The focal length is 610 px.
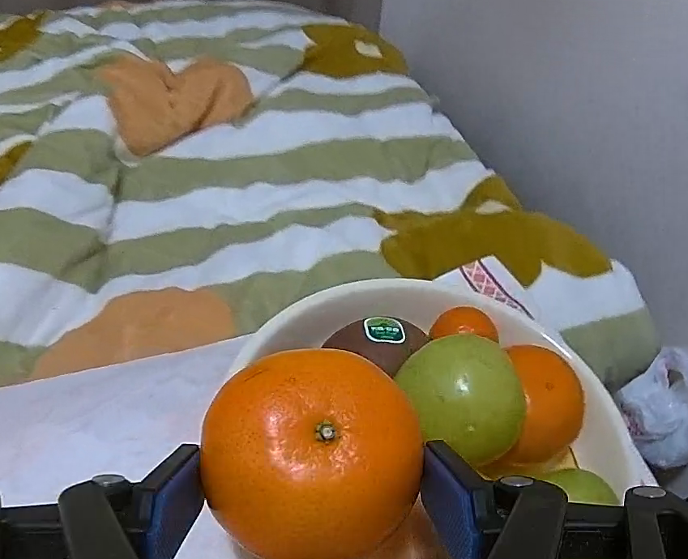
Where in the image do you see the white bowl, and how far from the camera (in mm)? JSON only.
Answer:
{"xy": [608, 403], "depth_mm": 283}

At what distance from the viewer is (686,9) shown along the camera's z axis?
0.613 meters

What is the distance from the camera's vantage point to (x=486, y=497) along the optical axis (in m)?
0.108

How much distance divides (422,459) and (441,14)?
1.085 metres

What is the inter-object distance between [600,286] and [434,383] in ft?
1.215

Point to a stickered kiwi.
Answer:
(375,340)

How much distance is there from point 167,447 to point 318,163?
1.769 ft

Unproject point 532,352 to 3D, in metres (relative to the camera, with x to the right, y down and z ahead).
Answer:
(0.088, 0.033, 0.272)

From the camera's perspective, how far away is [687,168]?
0.676 m

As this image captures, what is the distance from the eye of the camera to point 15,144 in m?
0.660

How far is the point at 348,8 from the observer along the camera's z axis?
1274 millimetres

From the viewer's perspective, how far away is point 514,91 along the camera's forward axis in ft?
3.087

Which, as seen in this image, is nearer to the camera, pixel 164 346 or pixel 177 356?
pixel 177 356

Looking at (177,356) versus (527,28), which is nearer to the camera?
(177,356)

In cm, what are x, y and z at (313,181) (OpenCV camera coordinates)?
(-3.6, -11.8, 72.3)

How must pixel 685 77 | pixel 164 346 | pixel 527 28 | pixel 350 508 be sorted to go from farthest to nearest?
pixel 527 28 → pixel 685 77 → pixel 164 346 → pixel 350 508

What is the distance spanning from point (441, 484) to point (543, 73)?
2.894 feet

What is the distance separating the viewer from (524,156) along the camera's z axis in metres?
0.957

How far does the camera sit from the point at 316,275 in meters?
0.545
